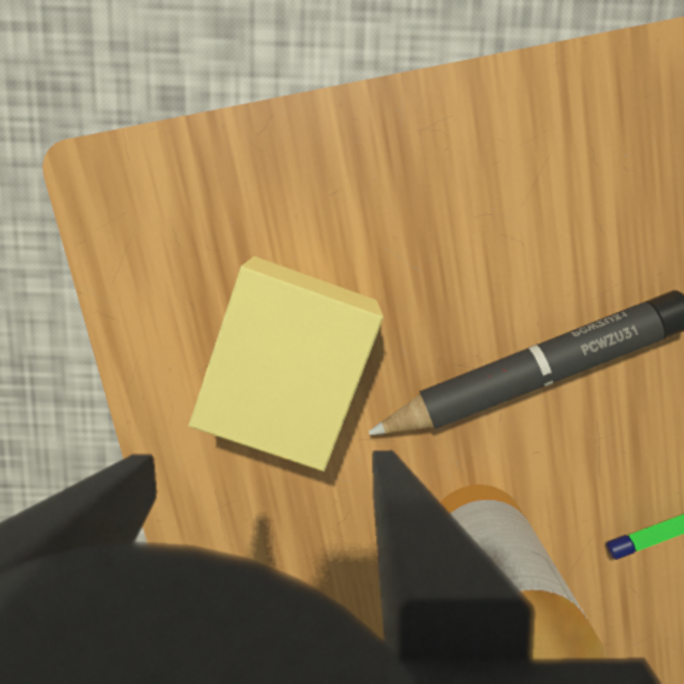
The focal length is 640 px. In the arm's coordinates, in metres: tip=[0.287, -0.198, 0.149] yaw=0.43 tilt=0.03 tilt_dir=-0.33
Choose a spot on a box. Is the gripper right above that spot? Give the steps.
Box: at (287, 364)
Spot straight below the gripper: (290, 365)
Gap right in the picture ≈ -0.001 m
Gap up in the picture ≈ 0.000 m
Picture right, in the arm's axes = (cos(yaw), sin(yaw)) = (cos(0.43), sin(0.43)) = (0.909, 0.417)
Picture up, in the arm's axes = (-sin(yaw), cos(yaw)) = (-0.417, 0.909)
Move = gap right × picture right + gap up × picture up = -0.001 × (0.909, 0.417) + 0.000 × (-0.417, 0.909) = (-0.001, 0.000) m
Goal = tip + move = (0.287, -0.198) + (-0.001, 0.000) = (0.286, -0.198) m
Length of the move = √((-0.001)² + 0.000²) = 0.001 m
Lined up (within 0.02 m)? 0.001 < 0.02, so yes
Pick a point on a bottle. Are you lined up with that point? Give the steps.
Bottle: at (526, 570)
Spot straight below the gripper: (290, 365)
Gap right in the picture ≈ 0.080 m
Gap up in the picture ≈ -0.068 m
Picture right, in the arm's axes = (cos(yaw), sin(yaw)) = (cos(0.43), sin(0.43)) = (0.909, 0.417)
Picture up, in the arm's axes = (-sin(yaw), cos(yaw)) = (-0.417, 0.909)
Move = gap right × picture right + gap up × picture up = 0.080 × (0.909, 0.417) + (-0.068) × (-0.417, 0.909) = (0.101, -0.028) m
Goal = tip + move = (0.287, -0.198) + (0.101, -0.028) = (0.388, -0.226) m
Length of the move = √(0.101² + (-0.028)²) = 0.105 m
Lined up (within 0.02 m)? 0.105 ≥ 0.02, so no
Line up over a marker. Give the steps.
Marker: at (545, 364)
Spot straight below the gripper: (290, 365)
Gap right in the picture ≈ 0.100 m
Gap up in the picture ≈ -0.008 m
Picture right, in the arm's axes = (cos(yaw), sin(yaw)) = (cos(0.43), sin(0.43)) = (0.909, 0.417)
Picture up, in the arm's axes = (-sin(yaw), cos(yaw)) = (-0.417, 0.909)
Move = gap right × picture right + gap up × picture up = 0.100 × (0.909, 0.417) + (-0.008) × (-0.417, 0.909) = (0.094, 0.034) m
Goal = tip + move = (0.287, -0.198) + (0.094, 0.034) = (0.381, -0.164) m
Length of the move = √(0.094² + 0.034²) = 0.100 m
Lined up already (within 0.02 m)? 0.100 ≥ 0.02, so no
